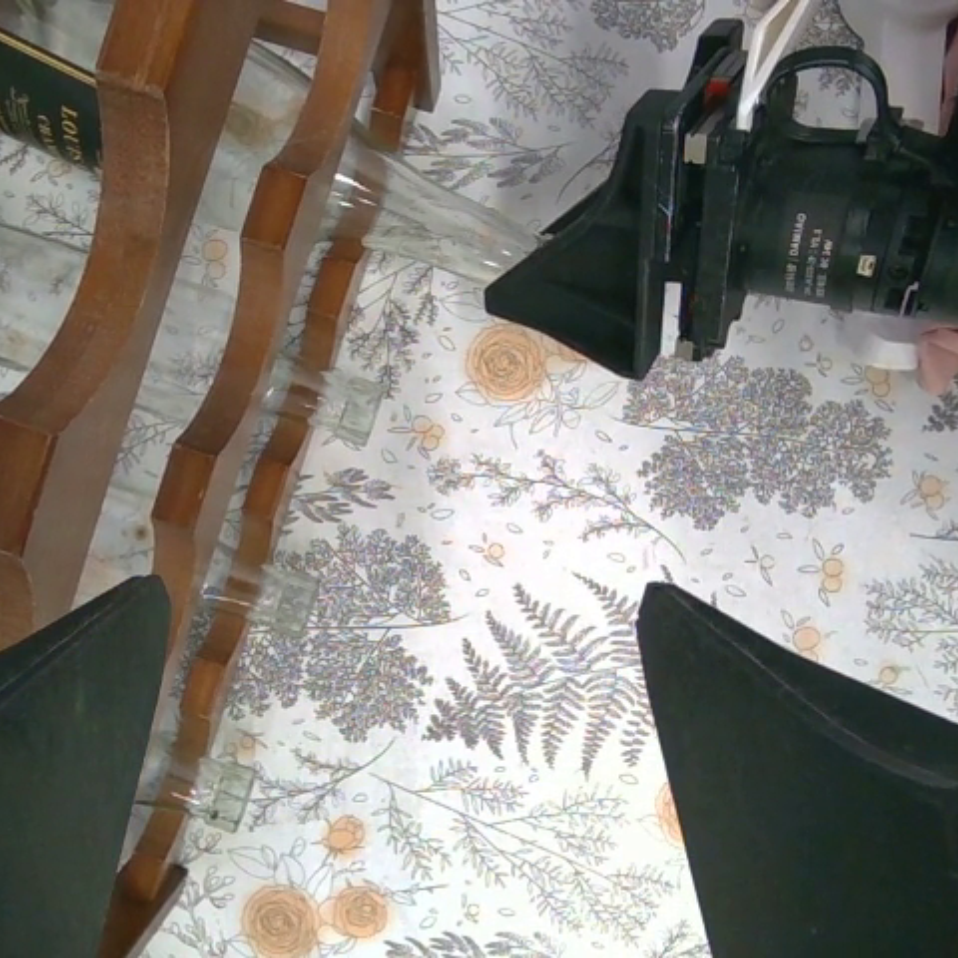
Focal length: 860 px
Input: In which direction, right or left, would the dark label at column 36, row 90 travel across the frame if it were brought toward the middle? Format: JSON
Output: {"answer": "right"}
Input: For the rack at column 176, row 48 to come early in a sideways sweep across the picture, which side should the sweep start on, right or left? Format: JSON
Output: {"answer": "left"}
